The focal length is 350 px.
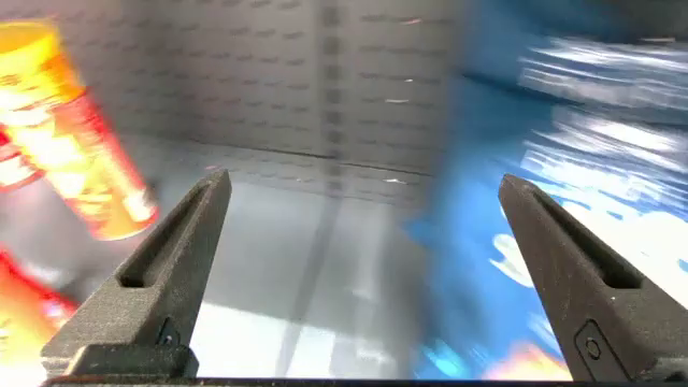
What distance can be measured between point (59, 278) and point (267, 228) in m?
0.214

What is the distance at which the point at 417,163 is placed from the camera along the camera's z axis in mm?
380

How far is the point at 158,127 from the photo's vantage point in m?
0.425

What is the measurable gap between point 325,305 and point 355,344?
0.046m

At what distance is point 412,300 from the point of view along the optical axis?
34.5cm

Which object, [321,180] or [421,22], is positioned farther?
[321,180]

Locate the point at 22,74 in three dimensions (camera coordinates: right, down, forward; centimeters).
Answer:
(-23.2, -8.7, 25.6)

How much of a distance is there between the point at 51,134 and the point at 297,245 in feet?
0.780

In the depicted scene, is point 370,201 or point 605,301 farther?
point 370,201

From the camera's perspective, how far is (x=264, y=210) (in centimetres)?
41.9

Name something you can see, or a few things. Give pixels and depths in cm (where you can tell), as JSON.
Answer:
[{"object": "shelf floor", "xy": [312, 268], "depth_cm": 36.6}, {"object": "chips can", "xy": [74, 140], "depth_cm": 30.3}, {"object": "blue bag", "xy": [582, 128]}]

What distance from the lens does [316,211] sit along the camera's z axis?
416 mm

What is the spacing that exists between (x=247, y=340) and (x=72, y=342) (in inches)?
10.98

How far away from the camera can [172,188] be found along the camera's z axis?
0.451m

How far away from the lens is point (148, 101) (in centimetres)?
40.1

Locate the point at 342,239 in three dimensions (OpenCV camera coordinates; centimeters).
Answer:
(0.1, 5.1, 39.1)

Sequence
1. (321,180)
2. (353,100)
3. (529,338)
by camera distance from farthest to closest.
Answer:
1. (321,180)
2. (353,100)
3. (529,338)

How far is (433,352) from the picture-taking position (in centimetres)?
23.5
